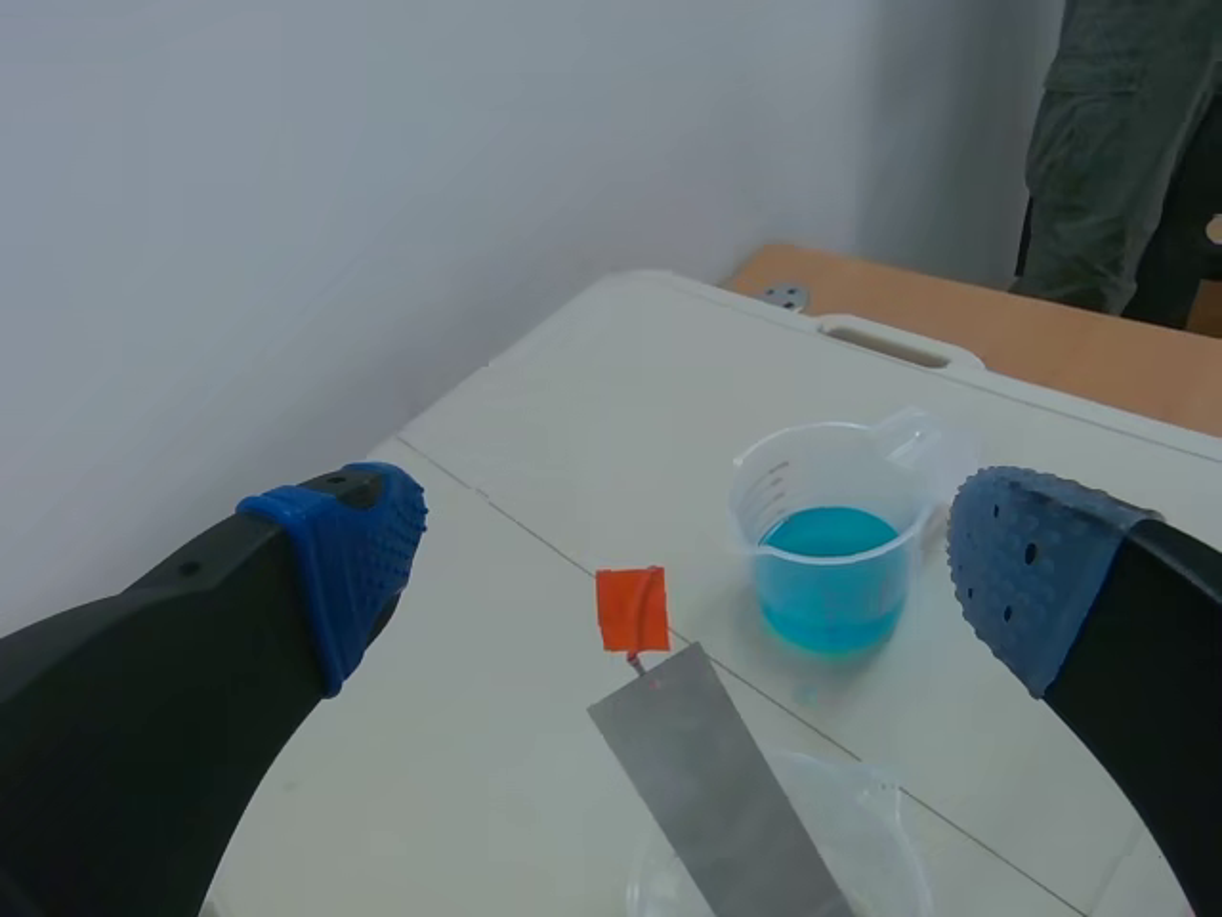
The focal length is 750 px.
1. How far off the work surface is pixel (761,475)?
6.1 centimetres
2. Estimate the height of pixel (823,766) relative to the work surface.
0.0 centimetres
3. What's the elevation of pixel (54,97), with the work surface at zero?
27.1 centimetres
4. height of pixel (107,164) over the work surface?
22.5 centimetres
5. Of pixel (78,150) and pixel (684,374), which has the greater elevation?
pixel (78,150)
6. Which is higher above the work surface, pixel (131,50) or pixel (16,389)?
pixel (131,50)
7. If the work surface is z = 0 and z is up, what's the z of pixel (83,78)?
27.5 centimetres
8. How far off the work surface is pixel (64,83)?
27.6 centimetres
